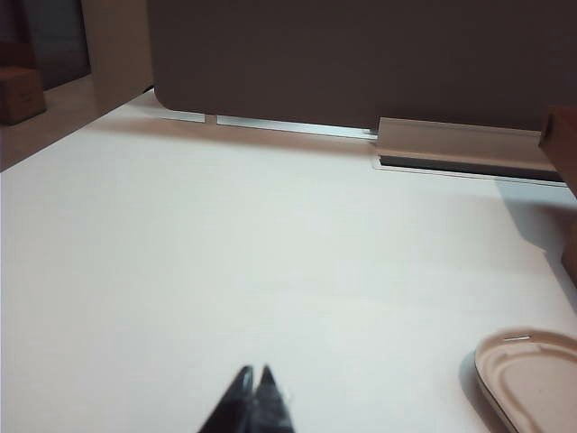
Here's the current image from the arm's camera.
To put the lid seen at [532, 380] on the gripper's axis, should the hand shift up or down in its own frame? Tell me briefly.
The gripper should go down.
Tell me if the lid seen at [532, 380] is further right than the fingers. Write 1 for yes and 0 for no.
1
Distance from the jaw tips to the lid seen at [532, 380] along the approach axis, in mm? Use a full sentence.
In the pointing direction, the distance still to close between the jaws and the lid seen at [532, 380] is 135 mm.
